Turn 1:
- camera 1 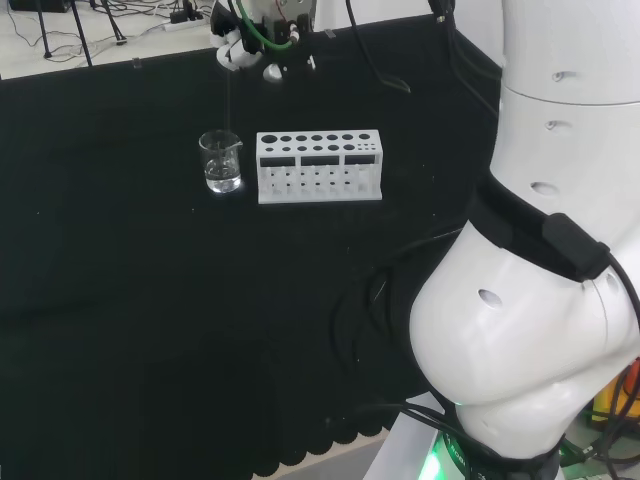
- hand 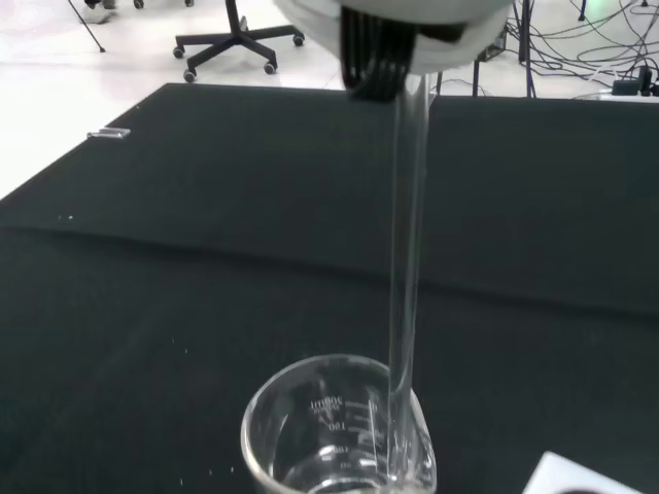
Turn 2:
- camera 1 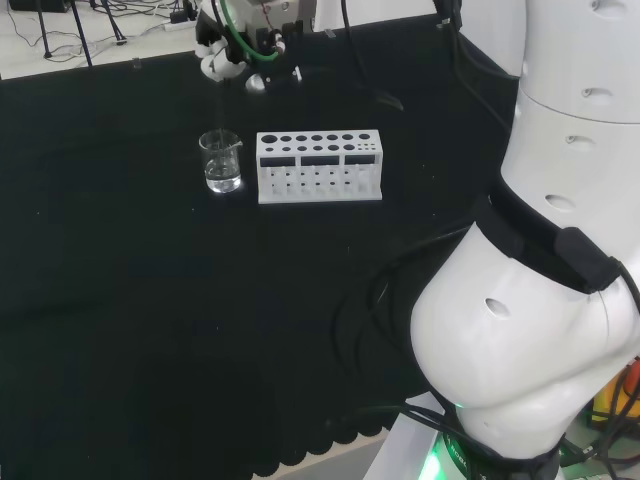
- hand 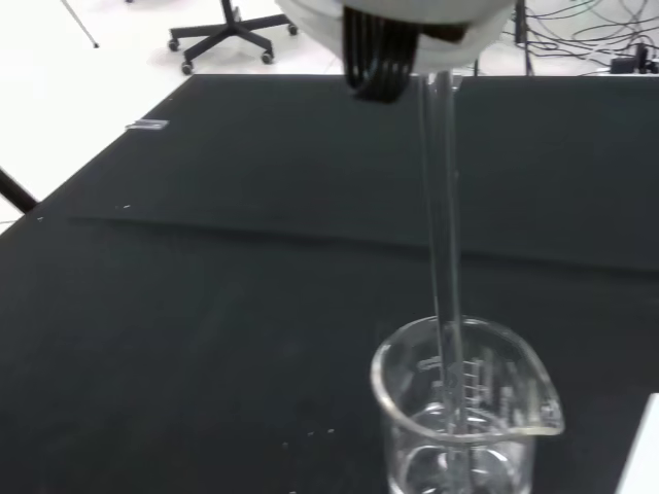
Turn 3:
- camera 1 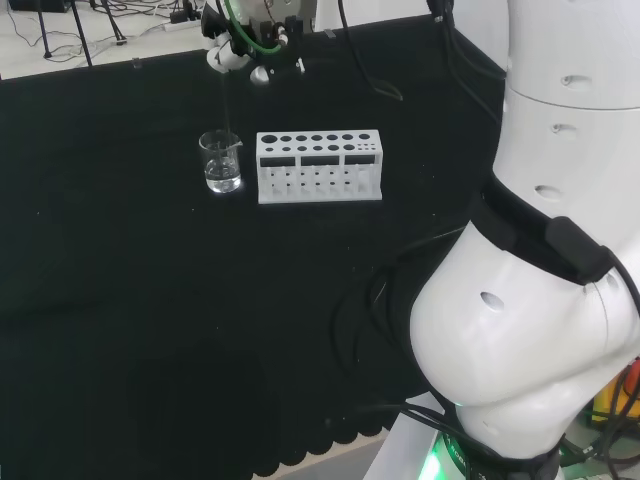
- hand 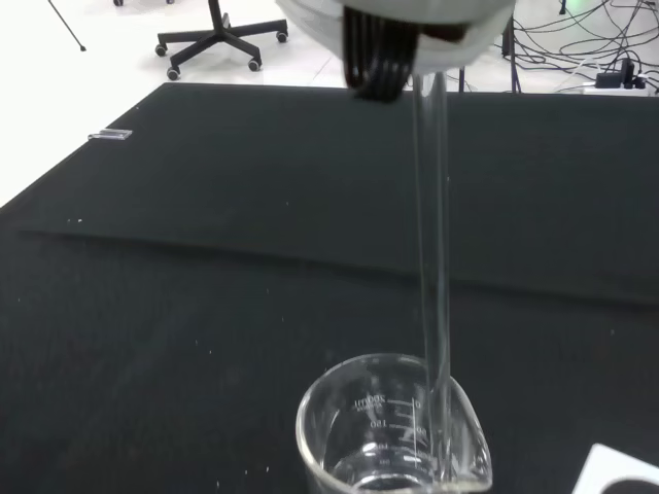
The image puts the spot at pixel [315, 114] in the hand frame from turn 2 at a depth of 69.8 centimetres.
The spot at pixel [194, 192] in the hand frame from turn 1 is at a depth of 58.3 centimetres.
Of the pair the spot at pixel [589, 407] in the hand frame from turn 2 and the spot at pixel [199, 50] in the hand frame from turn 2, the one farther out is the spot at pixel [199, 50] in the hand frame from turn 2.
